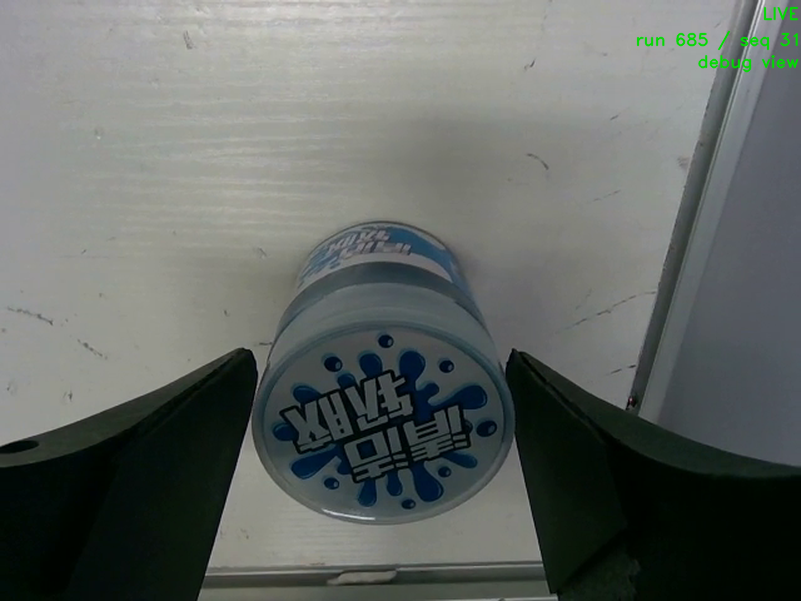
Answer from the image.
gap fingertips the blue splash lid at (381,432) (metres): 0.032
